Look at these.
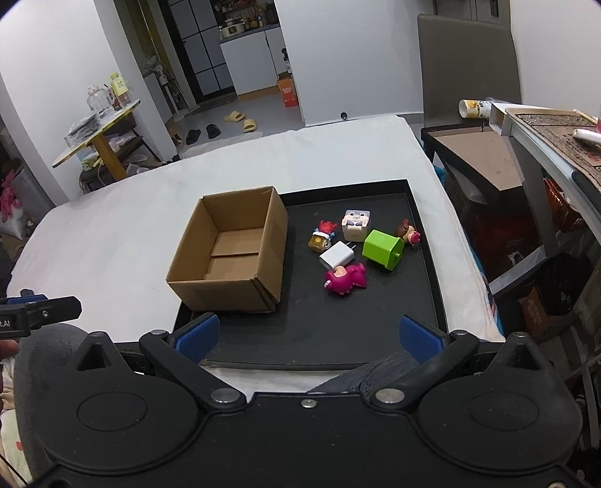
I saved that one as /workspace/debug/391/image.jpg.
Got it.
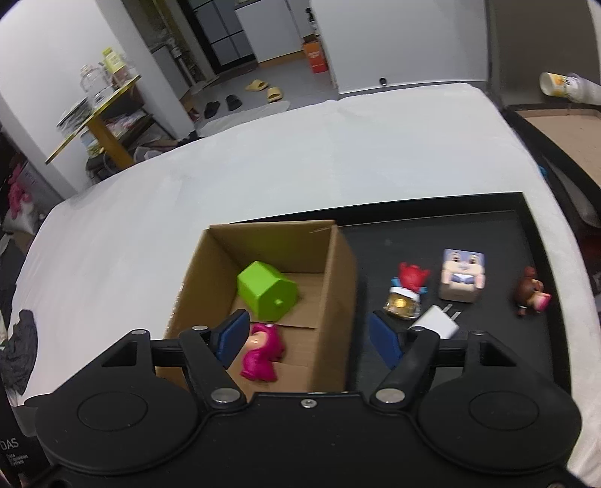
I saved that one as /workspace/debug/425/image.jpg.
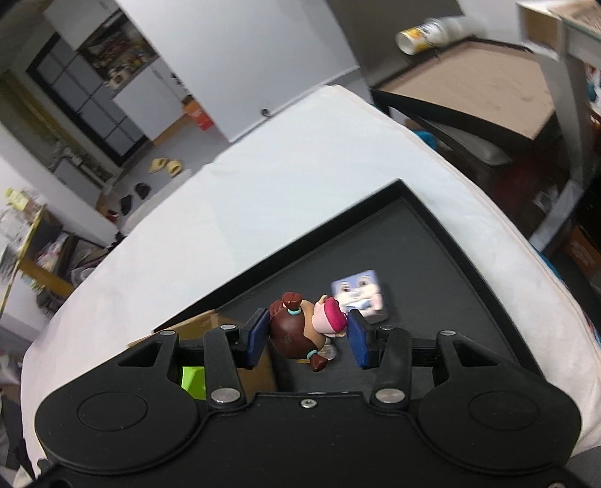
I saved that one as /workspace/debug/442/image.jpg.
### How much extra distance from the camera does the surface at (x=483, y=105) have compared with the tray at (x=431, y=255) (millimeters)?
91

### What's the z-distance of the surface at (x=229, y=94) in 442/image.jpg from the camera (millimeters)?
1248

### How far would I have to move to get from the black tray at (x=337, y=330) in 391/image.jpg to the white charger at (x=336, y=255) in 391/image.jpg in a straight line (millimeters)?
120

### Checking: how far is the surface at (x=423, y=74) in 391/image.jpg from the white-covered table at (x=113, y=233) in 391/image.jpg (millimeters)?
1060

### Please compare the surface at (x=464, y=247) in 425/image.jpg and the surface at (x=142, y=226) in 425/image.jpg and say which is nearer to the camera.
surface at (x=464, y=247) in 425/image.jpg

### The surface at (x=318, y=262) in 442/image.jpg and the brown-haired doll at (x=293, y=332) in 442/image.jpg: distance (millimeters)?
208

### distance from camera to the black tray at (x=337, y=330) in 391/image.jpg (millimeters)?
380

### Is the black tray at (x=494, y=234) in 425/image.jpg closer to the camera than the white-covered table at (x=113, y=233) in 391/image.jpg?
yep

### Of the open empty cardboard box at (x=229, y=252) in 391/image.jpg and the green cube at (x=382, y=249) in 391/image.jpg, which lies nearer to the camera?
green cube

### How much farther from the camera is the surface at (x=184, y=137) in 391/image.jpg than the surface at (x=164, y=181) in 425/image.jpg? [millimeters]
1628

